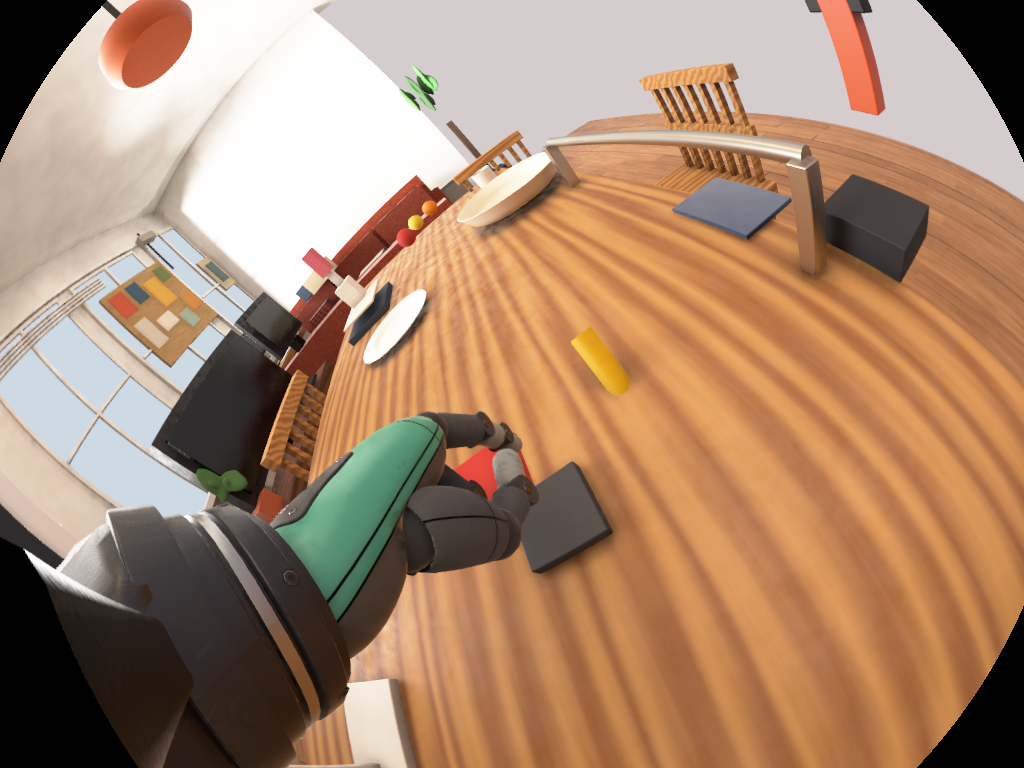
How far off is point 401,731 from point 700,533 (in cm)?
38.1

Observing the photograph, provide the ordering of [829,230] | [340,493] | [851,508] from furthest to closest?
[829,230]
[851,508]
[340,493]

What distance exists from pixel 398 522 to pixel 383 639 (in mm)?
399

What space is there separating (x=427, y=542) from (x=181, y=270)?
5655mm

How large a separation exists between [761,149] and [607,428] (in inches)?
13.19

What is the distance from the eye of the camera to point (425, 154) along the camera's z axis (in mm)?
3795

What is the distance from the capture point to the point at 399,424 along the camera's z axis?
0.401 ft

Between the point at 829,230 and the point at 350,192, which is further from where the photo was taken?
the point at 350,192

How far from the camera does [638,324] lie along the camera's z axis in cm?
37.6

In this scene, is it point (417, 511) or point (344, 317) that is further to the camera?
point (344, 317)

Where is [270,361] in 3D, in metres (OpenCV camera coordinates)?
(-1.856, -0.173, 2.121)

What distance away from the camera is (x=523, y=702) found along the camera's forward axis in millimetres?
200

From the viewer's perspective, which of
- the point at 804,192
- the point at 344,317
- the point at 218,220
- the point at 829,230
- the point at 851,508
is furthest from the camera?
the point at 218,220

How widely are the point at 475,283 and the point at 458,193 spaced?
3291 millimetres

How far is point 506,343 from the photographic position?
1.705 ft

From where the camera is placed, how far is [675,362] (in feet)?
1.037

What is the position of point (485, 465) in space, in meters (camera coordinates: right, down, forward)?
(-0.019, 0.058, 0.233)

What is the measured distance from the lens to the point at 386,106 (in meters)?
3.207

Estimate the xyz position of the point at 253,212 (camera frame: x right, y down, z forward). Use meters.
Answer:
(-3.768, -2.500, 3.428)

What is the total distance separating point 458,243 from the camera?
40.68 inches

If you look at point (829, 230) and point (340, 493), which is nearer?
point (340, 493)

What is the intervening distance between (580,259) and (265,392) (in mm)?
2320

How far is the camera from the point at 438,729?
0.691 feet
